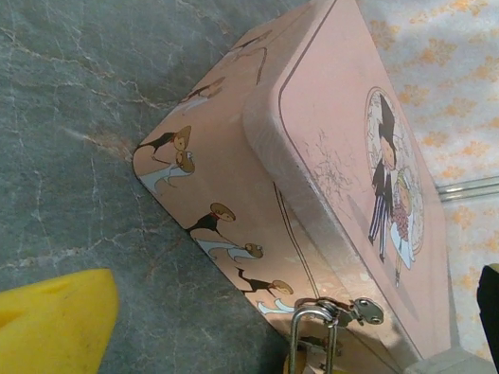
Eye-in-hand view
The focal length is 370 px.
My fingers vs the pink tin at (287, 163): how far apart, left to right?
0.4 cm left

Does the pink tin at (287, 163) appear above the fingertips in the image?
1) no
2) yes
2) yes

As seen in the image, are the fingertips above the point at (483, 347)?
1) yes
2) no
1) yes

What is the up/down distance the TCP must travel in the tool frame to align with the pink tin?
0.5 cm up

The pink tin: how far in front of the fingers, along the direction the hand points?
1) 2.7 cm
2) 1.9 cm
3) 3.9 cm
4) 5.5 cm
4) 5.5 cm

